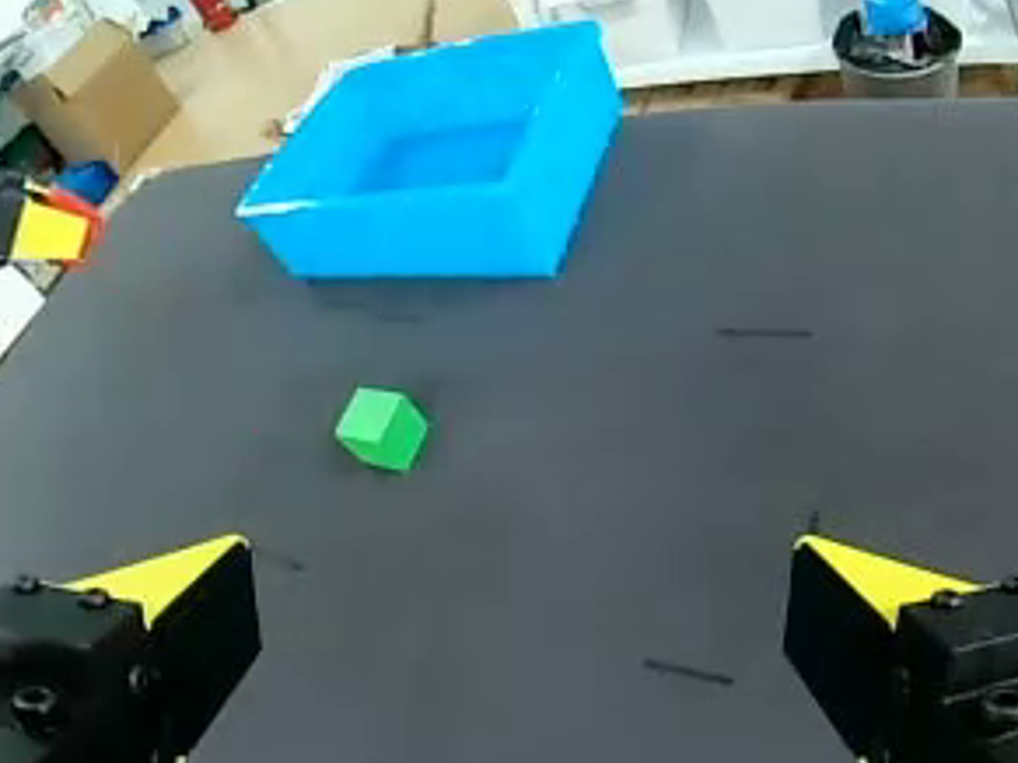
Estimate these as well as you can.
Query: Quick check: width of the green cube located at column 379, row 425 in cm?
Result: 4.4 cm
